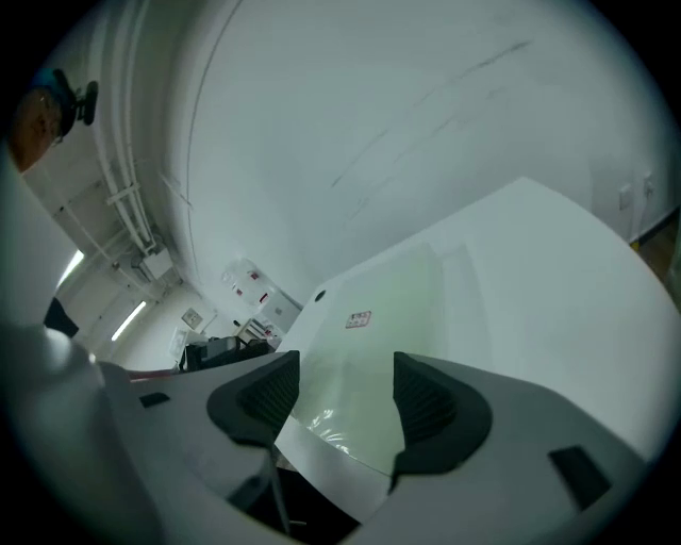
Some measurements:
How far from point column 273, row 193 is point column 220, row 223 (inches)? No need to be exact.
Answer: 29in
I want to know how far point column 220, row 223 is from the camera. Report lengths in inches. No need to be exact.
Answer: 44in
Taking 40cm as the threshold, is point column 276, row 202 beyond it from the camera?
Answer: yes
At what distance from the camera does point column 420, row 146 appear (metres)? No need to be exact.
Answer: 0.42m
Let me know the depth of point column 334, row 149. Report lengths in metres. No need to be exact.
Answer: 0.53m
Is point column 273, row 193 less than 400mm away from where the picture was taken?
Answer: no
